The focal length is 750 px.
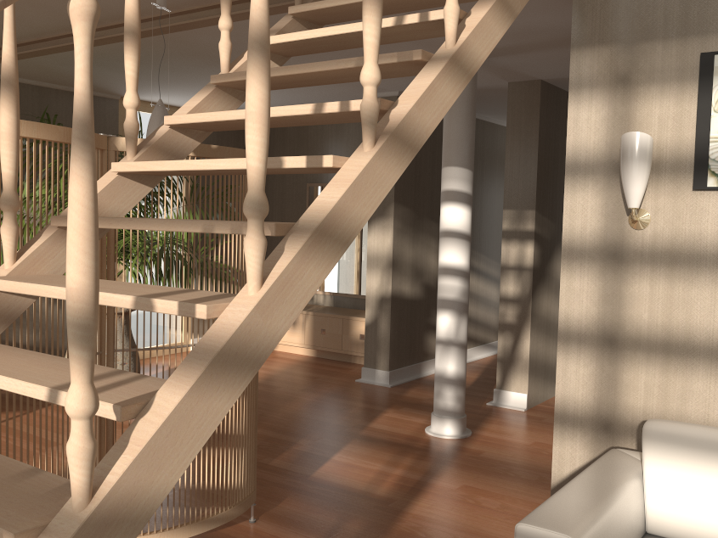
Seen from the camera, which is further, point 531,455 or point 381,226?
point 381,226

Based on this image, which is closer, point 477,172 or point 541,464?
point 541,464

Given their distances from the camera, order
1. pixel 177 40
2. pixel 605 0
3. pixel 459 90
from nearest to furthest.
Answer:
pixel 459 90 < pixel 605 0 < pixel 177 40

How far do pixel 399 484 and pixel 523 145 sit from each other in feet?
9.01

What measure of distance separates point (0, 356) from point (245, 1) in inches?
102

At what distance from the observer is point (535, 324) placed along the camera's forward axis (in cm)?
560

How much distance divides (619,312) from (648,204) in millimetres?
428

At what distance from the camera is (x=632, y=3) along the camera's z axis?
2854 millimetres

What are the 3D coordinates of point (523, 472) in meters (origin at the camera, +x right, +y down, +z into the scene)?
(0.91, 1.12, 4.17)

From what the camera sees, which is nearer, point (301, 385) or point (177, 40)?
point (177, 40)

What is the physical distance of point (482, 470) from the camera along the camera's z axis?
4.18m

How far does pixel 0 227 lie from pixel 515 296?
403 centimetres

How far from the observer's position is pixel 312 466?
164 inches

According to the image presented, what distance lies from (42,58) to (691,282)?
14.2 ft

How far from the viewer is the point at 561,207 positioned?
5.90 metres

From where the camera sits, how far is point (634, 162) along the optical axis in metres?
2.73

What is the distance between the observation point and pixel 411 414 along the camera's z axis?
17.5 ft

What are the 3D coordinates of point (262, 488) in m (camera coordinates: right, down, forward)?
(-0.48, 1.11, 3.79)

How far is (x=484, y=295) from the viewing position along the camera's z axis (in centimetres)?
767

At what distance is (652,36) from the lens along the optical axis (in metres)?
2.82

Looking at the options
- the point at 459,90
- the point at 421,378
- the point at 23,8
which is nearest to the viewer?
the point at 459,90

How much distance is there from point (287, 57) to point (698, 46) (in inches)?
60.2

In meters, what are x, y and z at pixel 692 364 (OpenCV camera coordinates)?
(1.22, 0.35, 2.79)
